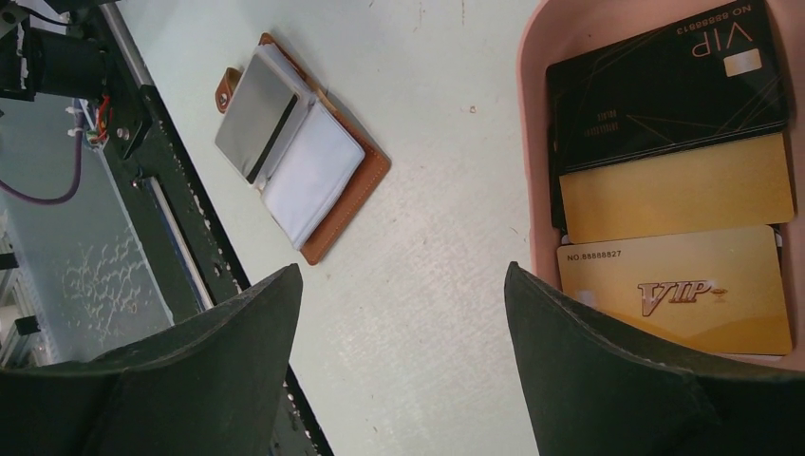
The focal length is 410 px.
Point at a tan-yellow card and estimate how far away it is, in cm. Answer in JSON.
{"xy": [717, 187], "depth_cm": 17.0}
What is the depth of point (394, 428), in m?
0.29
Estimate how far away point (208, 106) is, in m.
0.37
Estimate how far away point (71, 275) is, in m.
0.57
